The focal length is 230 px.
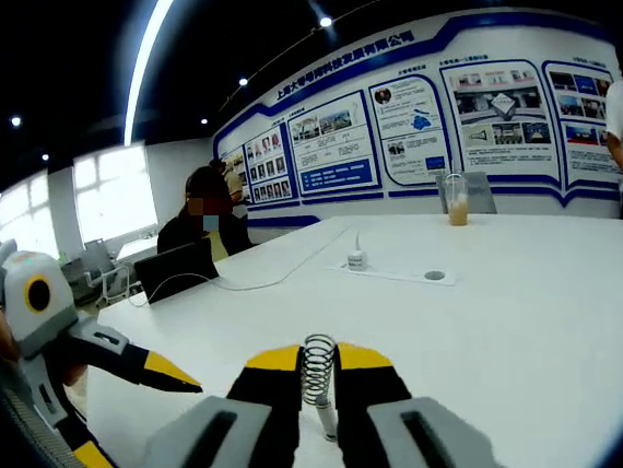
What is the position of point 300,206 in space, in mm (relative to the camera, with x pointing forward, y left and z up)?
(3174, 160, 386)

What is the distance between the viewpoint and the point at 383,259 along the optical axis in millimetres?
522

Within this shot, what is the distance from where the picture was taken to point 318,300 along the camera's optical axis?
1.307ft

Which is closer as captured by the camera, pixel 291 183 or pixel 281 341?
pixel 281 341

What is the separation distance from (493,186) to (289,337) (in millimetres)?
2043

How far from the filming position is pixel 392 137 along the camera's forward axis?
6.519 ft

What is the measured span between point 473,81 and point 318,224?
1.823 meters

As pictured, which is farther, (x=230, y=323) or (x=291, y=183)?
(x=291, y=183)

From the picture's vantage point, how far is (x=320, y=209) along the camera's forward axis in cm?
294.3

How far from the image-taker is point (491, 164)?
142.8cm

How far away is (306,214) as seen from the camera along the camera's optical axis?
3.142 m

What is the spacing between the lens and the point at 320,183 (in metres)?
2.796

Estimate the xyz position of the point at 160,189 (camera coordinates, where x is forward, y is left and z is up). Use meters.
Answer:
(3.790, 3.008, 0.881)

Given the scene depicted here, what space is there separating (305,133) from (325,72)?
82.9cm

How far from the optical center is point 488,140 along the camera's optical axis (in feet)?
4.513

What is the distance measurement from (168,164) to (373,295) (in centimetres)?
489.8
